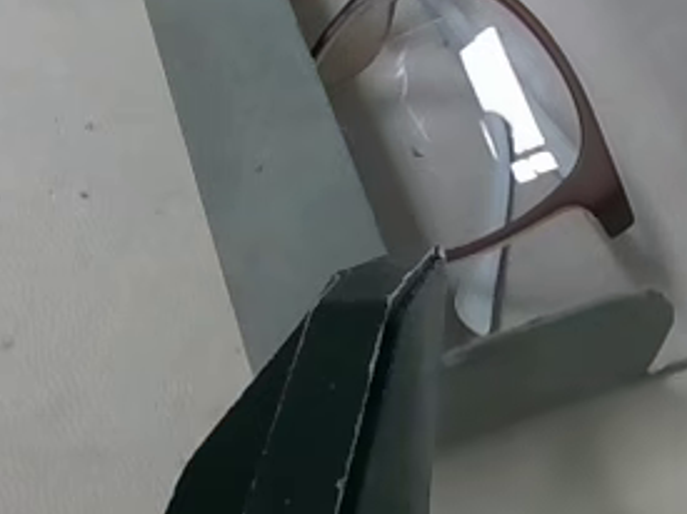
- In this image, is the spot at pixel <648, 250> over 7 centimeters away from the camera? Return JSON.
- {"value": true}
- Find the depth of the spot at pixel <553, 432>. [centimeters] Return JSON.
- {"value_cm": 14.9}
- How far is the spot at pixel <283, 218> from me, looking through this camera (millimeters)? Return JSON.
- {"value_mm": 145}
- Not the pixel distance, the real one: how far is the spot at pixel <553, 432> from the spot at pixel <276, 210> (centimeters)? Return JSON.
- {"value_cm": 5.3}
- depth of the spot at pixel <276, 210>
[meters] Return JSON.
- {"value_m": 0.146}
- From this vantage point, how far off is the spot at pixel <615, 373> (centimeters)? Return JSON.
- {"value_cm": 15.0}
